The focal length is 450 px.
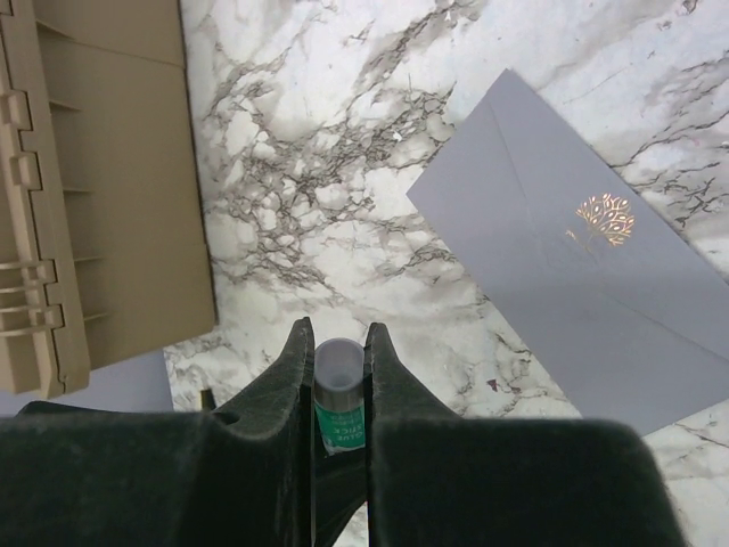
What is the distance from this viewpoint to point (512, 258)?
0.29 meters

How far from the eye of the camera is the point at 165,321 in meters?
0.48

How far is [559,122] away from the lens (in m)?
0.26

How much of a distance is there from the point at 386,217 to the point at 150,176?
27.3 centimetres

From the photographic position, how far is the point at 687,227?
9.21 inches

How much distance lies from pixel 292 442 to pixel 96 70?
1.597ft

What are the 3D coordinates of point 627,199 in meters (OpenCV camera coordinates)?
(0.145, -0.043, 0.248)

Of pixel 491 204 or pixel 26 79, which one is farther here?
pixel 26 79

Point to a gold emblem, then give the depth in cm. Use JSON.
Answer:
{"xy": [605, 217], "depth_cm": 25.6}

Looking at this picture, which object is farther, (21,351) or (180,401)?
(180,401)

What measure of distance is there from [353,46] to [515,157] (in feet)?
0.55

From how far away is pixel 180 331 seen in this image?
495 mm

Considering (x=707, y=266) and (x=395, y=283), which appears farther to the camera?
(x=395, y=283)

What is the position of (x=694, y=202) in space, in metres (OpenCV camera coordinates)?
(0.170, -0.039, 0.230)

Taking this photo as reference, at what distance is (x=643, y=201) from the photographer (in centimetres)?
24.3

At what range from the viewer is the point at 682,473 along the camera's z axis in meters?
0.25

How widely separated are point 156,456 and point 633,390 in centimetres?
29.0

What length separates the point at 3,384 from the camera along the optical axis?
1.264ft
